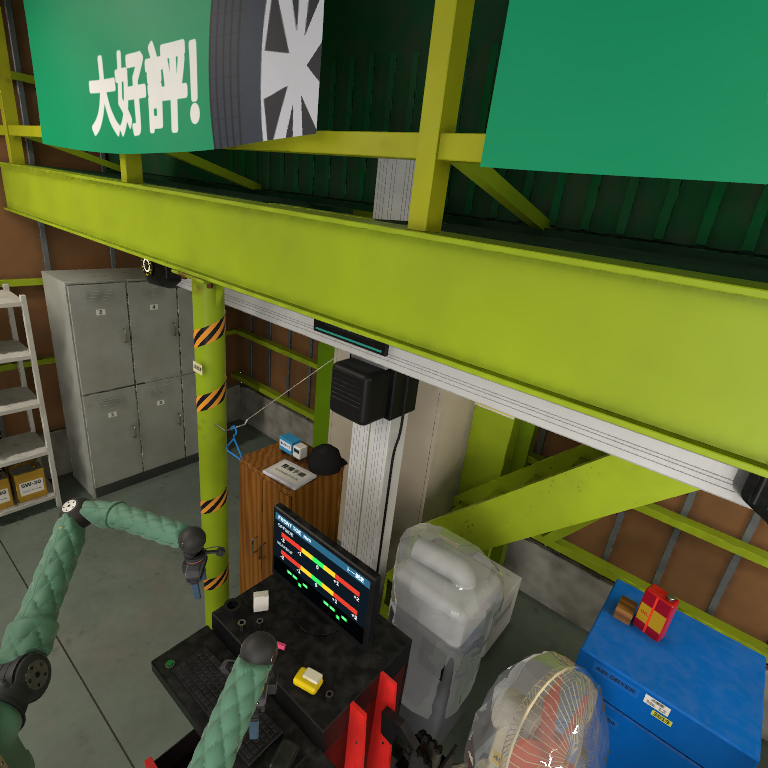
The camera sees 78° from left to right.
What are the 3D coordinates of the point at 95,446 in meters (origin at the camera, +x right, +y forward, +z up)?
(-2.209, 3.599, -0.478)

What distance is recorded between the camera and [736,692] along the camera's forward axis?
5.198 feet

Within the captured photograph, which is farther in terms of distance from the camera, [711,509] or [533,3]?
[711,509]

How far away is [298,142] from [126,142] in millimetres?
1004

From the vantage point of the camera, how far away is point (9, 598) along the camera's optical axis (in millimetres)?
2829

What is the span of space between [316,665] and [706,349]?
1.537 meters

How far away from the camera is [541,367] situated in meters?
1.018

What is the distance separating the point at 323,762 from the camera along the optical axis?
4.713ft

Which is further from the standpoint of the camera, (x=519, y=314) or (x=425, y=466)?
(x=425, y=466)

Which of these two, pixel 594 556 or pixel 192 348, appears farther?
pixel 192 348

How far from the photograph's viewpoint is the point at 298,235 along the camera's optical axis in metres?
1.416

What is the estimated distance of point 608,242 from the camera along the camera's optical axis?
1457mm

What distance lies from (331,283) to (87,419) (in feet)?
9.836

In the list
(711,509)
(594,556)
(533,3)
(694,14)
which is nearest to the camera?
(694,14)

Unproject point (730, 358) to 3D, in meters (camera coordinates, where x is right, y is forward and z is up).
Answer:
(0.590, 0.800, 0.043)

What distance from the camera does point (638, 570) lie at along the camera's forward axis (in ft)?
9.233

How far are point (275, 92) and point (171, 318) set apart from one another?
2.824 meters

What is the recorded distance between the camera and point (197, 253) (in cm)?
179.6

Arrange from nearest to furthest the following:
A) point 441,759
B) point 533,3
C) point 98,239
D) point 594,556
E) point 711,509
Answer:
1. point 533,3
2. point 441,759
3. point 98,239
4. point 711,509
5. point 594,556

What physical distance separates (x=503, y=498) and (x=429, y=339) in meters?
1.448

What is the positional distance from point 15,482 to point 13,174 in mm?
2084

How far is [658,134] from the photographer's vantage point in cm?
76.9

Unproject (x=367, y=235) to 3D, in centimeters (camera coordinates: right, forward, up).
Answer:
(-4.4, 124.6, 39.4)
